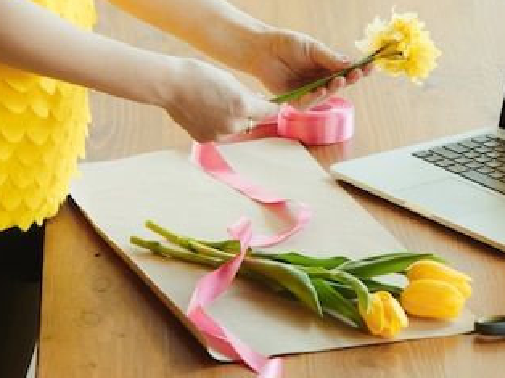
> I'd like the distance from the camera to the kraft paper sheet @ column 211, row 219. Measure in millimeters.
2534 mm
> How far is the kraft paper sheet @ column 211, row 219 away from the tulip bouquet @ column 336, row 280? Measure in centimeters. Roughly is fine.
22 cm
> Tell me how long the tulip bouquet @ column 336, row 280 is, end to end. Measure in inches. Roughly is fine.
13 in
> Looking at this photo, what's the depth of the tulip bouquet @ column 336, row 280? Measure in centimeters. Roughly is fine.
236 cm
